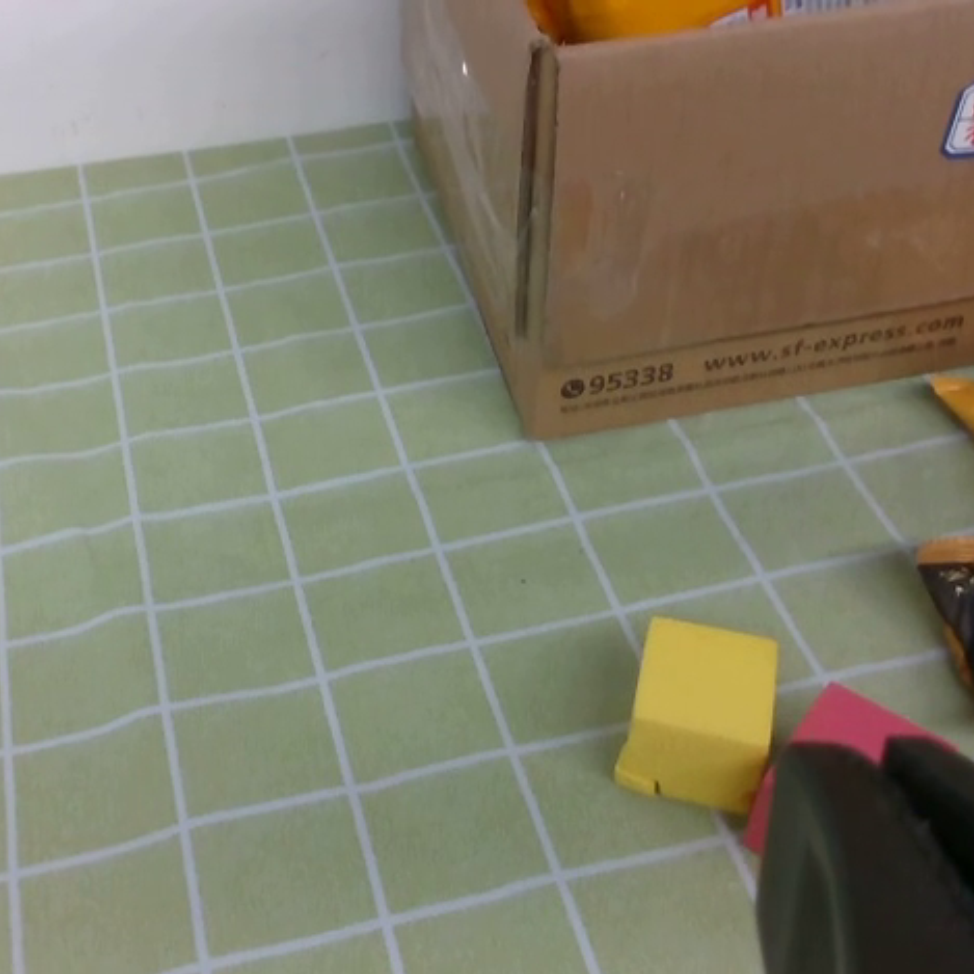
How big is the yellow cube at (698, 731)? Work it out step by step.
Actual span: about 5.0 cm
Edge pixels: (684, 797), (720, 629)
Span in the image = sqrt((720 - 684)^2 + (797 - 629)^2) = 172 px
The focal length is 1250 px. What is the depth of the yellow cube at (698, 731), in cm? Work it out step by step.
Distance from the camera = focal length * actual span / span in the image = 1250 * 5.0 / 172 = 36.3 cm
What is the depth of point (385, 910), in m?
0.35
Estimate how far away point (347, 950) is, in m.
0.35
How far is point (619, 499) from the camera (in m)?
0.45
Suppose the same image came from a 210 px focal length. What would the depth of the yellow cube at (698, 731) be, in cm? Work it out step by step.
Distance from the camera = focal length * actual span / span in the image = 210 * 5.0 / 172 = 6.1 cm
